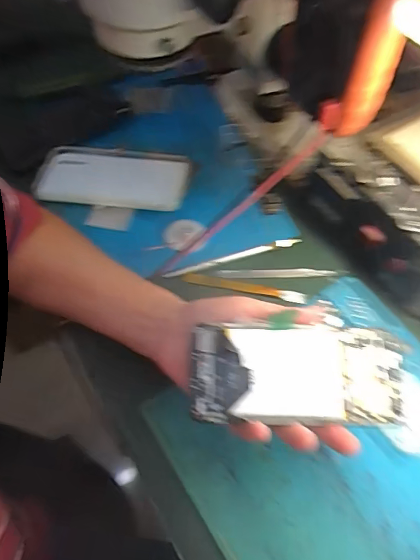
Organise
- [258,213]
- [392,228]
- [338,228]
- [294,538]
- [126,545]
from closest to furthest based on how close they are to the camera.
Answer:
[294,538] < [392,228] < [338,228] < [258,213] < [126,545]

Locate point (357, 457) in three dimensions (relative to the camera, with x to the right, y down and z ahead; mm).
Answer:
(119, 143, 354)

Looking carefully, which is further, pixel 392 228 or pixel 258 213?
pixel 258 213

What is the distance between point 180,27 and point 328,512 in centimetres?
41.0

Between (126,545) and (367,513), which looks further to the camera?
(126,545)

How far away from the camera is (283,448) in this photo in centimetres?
35.9

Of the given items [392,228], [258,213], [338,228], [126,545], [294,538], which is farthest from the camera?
[126,545]

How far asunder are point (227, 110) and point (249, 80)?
0.159 ft

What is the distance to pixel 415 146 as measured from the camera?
41.4 centimetres

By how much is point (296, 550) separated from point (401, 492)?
3.72 inches

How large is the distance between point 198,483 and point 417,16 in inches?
14.45

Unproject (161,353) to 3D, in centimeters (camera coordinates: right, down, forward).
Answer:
(-3.9, 5.9, 35.5)

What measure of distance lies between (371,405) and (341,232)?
0.191 meters

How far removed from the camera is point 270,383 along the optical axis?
0.318 metres

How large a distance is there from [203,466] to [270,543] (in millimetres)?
72

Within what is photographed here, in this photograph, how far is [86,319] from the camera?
378 millimetres

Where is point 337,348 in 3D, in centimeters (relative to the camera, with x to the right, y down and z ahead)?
(9.6, 5.1, 33.0)

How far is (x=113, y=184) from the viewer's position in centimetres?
50.3

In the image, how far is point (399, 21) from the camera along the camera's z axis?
297mm

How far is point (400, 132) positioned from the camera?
0.418 metres

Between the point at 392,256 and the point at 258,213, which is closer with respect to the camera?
the point at 392,256

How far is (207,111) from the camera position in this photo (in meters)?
0.579

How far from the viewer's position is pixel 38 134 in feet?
1.905
